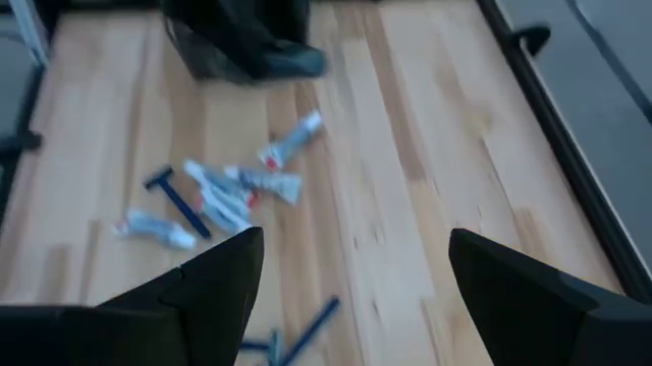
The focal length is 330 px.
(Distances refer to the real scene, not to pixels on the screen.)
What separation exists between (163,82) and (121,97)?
62mm

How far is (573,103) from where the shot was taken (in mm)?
1640

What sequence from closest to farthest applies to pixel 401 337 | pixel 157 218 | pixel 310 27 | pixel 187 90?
pixel 401 337, pixel 157 218, pixel 187 90, pixel 310 27

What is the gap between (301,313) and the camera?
14.38 inches

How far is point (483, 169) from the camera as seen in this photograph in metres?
0.46

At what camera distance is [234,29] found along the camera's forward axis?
444 mm

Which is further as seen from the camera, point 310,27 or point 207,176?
point 310,27

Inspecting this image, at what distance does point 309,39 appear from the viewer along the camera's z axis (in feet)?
1.82

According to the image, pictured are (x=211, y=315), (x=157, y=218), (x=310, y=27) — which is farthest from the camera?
(x=310, y=27)

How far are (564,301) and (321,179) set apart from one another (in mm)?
382

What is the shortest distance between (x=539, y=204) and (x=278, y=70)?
41.5cm

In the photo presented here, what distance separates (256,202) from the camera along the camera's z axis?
41.8 centimetres

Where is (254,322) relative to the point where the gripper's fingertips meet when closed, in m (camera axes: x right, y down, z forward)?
(-0.089, 0.132, 0.250)

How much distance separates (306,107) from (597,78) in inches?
76.87

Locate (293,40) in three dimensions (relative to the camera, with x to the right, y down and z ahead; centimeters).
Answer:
(-5.0, -22.1, 50.6)

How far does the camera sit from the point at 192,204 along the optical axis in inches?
16.32

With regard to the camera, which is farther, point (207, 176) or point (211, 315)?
point (207, 176)

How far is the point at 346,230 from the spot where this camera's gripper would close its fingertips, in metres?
0.30

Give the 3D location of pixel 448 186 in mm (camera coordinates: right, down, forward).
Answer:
(164, 3, 444)

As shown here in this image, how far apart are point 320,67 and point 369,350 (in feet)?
1.33

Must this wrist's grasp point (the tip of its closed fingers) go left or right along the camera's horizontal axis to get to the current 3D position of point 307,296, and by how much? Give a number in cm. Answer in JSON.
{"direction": "left", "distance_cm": 3.3}

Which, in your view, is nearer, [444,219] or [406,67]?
[444,219]

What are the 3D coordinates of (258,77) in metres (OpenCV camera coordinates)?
(-0.103, -0.162, 0.501)

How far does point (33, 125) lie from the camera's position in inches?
17.94

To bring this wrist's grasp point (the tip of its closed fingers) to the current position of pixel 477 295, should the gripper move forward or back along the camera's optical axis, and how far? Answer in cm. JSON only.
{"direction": "back", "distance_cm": 1.9}

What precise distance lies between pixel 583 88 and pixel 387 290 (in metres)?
1.91

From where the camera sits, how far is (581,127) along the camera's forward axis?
1.57 meters
